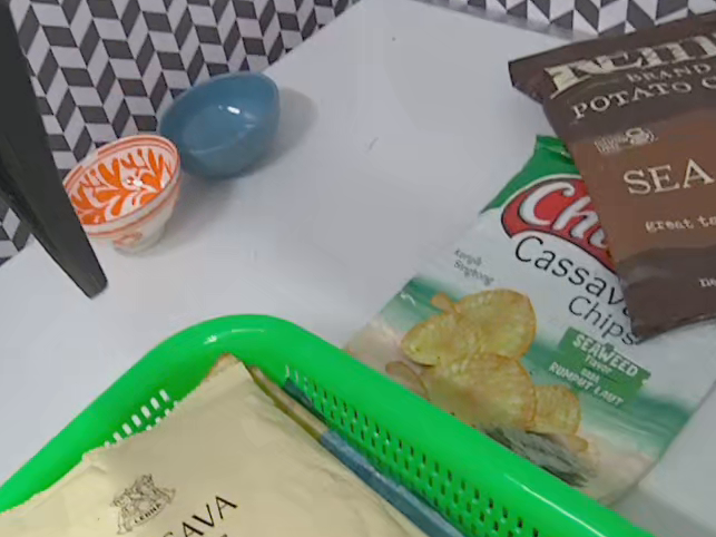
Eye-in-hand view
**Question:** Give me the range from the camera to the blue bowl at (219, 105).
1: 239.3 cm
2: 161.2 cm
3: 108.6 cm
4: 73.1 cm
**Answer:** 4

**Question:** Tell me the distance from the viewpoint to the point at (522, 437).
1: 45.6 cm
2: 22.4 cm
**Answer:** 1

**Question:** Find the depth of the point at (702, 370).
1: 48.0 cm
2: 28.4 cm
3: 136.9 cm
4: 81.1 cm
**Answer:** 1

**Question:** Find the difference in distance from the camera, the point at (646, 48) versus the point at (311, 439).
1: 14.1 cm
2: 26.6 cm
**Answer:** 2

**Question:** Please verify whether the lens is less than 30 cm from the point at (552, 267).
1: No
2: Yes
**Answer:** 1

